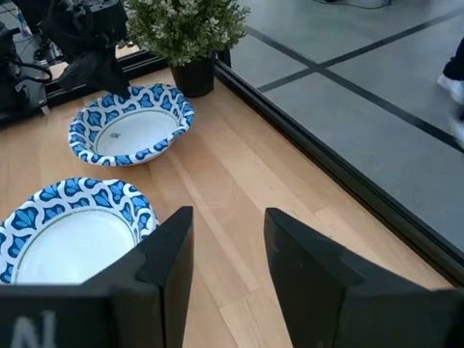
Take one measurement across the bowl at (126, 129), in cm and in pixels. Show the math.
Real size ≈ 18.1 cm
Opposite edges: (69, 146), (191, 107)
Size in the image = √((191 - 69)² + (146 - 107)²) = 128 px
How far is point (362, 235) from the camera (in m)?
0.32
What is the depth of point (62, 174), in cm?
45.8
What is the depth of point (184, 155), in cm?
45.3
